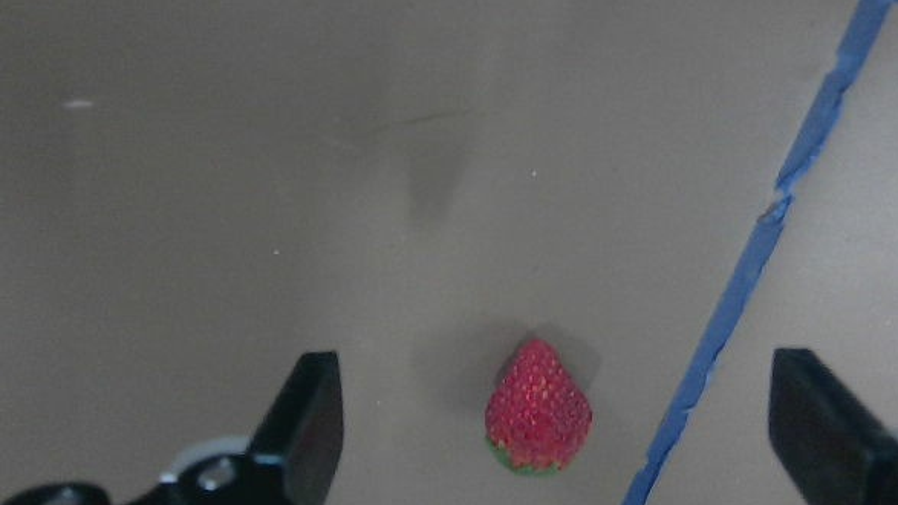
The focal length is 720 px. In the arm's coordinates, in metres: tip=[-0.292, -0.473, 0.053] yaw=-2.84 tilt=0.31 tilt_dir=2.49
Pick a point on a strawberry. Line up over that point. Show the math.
Strawberry: pixel (539, 413)
Going straight down, the gripper lands at: (512, 249)
Offset right in the image ≈ 0.003 m
Offset up in the image ≈ -0.046 m
Image right, in the arm's axes = (cos(yaw), sin(yaw)) = (cos(-2.84), sin(-2.84)) = (-0.955, -0.297)
Image up, in the arm's axes = (-sin(yaw), cos(yaw)) = (0.297, -0.955)
Move = offset right × image right + offset up × image up = 0.003 × (-0.955, -0.297) + (-0.046) × (0.297, -0.955) = (-0.017, 0.043) m
Goal = tip + move = (-0.292, -0.473) + (-0.017, 0.043) = (-0.309, -0.430) m
Length of the move = √((-0.017)² + 0.043²) = 0.046 m
Lined up before the move (within 0.02 m)? 0.046 ≥ 0.02, so no
